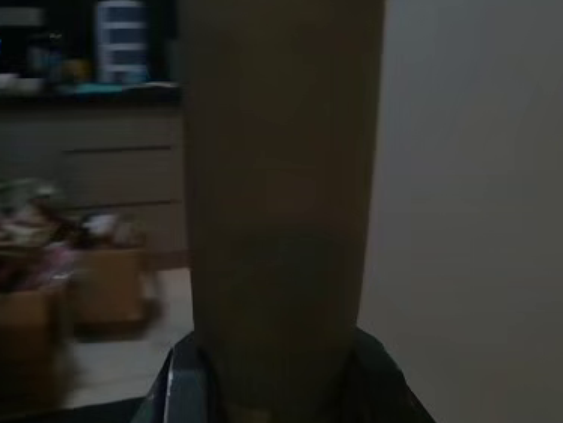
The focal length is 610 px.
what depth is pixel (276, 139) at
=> About 0.069 metres
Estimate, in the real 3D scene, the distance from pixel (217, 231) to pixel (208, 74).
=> About 0.019 metres
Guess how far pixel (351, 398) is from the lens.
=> About 0.083 metres
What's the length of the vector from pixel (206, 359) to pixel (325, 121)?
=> About 0.037 metres
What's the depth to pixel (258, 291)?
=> About 0.075 metres
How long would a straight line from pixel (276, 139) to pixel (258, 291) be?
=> About 0.019 metres
